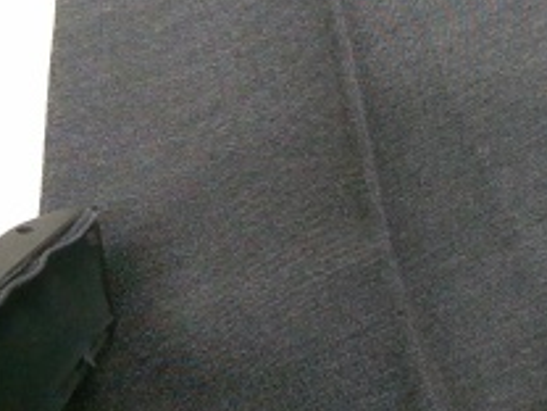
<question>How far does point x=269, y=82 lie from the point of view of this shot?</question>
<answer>around 0.115 m</answer>
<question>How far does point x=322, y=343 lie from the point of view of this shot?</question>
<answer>around 0.093 m</answer>
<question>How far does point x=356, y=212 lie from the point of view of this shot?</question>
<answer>around 0.100 m</answer>
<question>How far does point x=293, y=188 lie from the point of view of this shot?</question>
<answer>around 0.103 m</answer>
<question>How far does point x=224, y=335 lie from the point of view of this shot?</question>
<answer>around 0.096 m</answer>
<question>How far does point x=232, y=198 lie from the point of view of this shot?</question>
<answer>around 0.104 m</answer>
